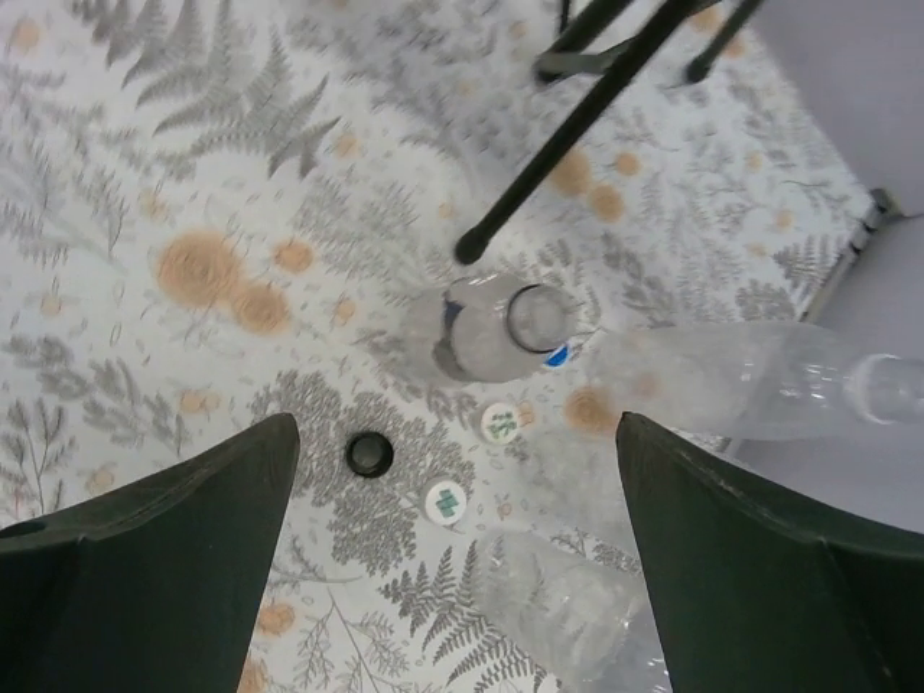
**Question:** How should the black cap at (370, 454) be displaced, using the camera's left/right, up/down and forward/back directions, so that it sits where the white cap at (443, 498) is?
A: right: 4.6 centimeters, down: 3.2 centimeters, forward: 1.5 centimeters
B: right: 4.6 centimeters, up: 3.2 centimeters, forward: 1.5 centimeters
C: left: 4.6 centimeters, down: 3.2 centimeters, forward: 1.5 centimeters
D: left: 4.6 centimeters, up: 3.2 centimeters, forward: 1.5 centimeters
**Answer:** A

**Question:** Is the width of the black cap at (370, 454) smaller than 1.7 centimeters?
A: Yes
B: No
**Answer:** B

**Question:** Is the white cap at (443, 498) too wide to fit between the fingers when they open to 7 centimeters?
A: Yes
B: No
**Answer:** B

